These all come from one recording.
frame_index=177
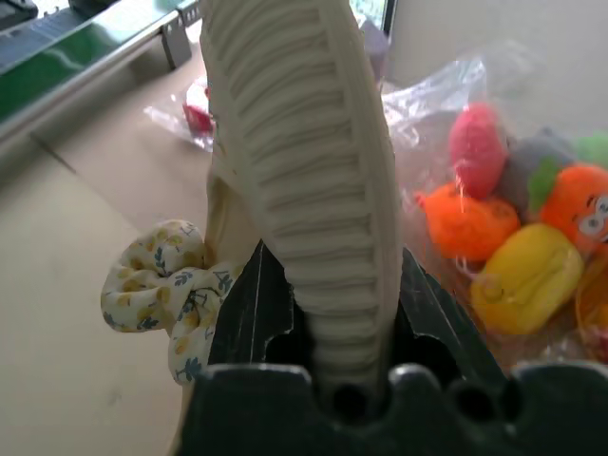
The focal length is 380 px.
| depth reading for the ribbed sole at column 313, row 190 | 0.059 m |
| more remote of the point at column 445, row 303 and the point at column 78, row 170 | the point at column 78, row 170 |
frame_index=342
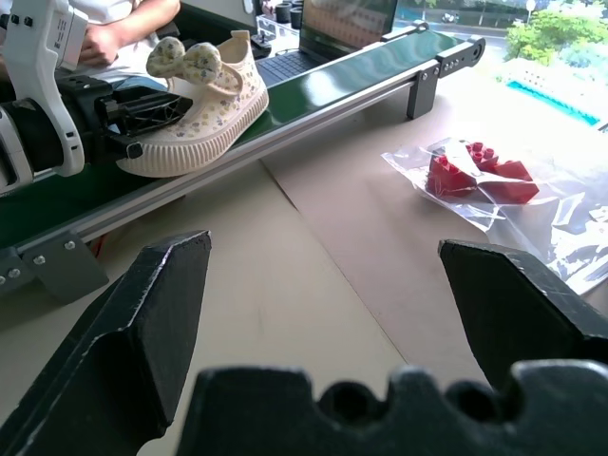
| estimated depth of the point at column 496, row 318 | 0.076 m |
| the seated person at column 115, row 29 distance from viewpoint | 0.822 m |
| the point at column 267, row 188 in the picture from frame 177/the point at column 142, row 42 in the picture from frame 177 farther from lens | the point at column 142, row 42 in the picture from frame 177 |
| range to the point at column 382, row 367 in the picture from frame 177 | 0.063 m |
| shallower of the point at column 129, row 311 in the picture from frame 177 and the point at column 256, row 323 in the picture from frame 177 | the point at column 256, row 323 in the picture from frame 177 |
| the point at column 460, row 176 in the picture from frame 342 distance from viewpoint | 0.341 m |
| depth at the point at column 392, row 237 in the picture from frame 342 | 0.340 m |
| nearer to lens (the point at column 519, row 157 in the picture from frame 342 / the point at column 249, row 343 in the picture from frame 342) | the point at column 249, row 343 in the picture from frame 342 |
